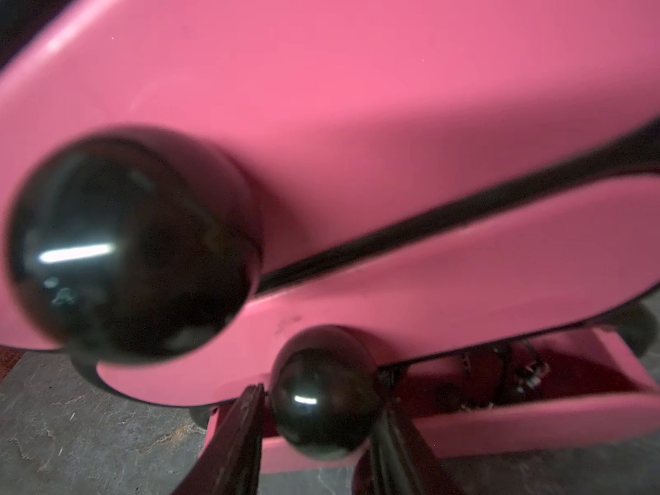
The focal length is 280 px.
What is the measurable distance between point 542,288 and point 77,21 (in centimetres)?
10.6

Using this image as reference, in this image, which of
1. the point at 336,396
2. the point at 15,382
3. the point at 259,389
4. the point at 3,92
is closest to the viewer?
the point at 3,92

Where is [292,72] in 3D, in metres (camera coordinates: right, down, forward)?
(-0.006, -0.024, 0.041)

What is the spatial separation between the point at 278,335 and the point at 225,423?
0.025m

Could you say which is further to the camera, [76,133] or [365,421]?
[365,421]

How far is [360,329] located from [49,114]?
7.9 cm

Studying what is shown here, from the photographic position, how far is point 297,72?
1.61 inches

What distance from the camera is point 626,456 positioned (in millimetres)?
114

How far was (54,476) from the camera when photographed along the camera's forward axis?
22.2cm

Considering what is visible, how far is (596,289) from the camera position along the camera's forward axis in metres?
0.076

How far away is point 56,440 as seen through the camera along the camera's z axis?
24.7 centimetres

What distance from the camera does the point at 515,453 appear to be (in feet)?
0.411

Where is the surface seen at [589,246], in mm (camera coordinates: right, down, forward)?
(57, 0, 66)

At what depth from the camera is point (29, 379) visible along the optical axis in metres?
0.337

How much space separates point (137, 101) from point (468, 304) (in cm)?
8.3

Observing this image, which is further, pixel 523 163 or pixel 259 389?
pixel 259 389

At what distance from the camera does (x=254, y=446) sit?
3.33 inches

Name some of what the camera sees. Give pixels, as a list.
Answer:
- barely ajar bottom drawer (521,422)
- lowest knob (363,479)
- lowest drawer (477,424)
